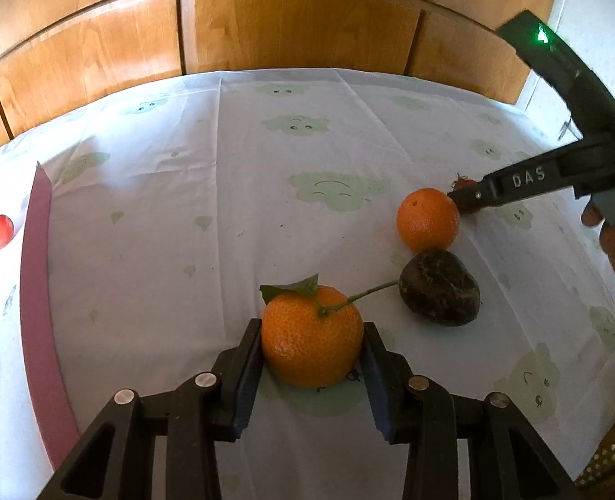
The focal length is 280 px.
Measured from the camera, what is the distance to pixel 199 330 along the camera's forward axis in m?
0.121

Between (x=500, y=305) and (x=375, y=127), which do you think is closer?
(x=500, y=305)

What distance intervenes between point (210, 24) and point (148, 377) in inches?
17.25

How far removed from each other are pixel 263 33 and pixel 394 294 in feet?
1.354

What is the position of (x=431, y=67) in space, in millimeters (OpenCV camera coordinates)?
(243, -360, 423)

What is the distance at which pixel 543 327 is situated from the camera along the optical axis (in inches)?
5.45

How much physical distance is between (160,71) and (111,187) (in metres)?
0.283

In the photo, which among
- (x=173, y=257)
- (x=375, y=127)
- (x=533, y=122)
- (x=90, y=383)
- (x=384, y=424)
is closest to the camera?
(x=384, y=424)

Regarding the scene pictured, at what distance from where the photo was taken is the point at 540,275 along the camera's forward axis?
0.556ft

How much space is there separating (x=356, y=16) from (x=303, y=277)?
1.438 feet

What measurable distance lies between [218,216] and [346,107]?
21.4cm

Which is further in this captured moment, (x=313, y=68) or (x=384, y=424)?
(x=313, y=68)

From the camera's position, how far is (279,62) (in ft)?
1.220

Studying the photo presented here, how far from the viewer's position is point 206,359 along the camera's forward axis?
0.113 meters

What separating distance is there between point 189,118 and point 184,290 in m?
0.197

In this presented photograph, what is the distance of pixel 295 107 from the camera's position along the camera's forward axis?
27.4 centimetres

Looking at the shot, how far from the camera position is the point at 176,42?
0.971 ft

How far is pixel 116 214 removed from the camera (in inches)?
6.22

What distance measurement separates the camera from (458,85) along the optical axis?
46.3 cm

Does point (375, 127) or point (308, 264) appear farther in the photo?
point (375, 127)

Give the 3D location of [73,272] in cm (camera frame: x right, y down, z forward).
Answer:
(-14.5, 1.3, 12.6)

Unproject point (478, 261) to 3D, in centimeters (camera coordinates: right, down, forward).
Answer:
(12.0, 0.7, 17.0)

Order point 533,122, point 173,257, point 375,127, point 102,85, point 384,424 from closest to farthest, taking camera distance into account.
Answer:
point 384,424
point 173,257
point 375,127
point 102,85
point 533,122
